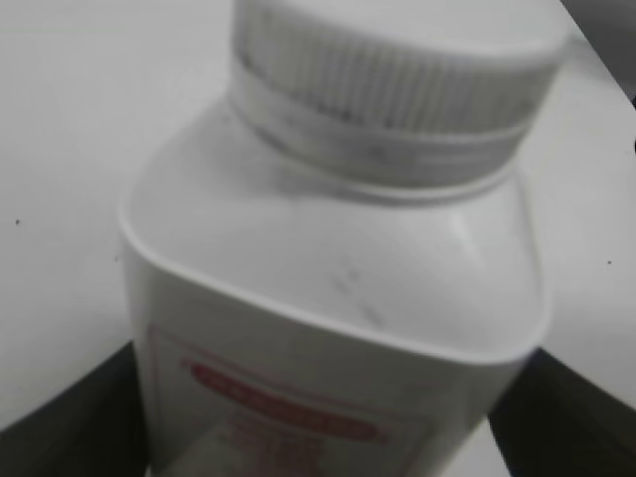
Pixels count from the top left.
Looking through the camera, point (623, 286) is about 0.195 m away.
Point (571, 292) is at a depth of 0.189 m.
In this image, the depth of point (112, 81) is roughly 0.246 m.
Between point (599, 132) and point (77, 104), the one closer to the camera is point (77, 104).
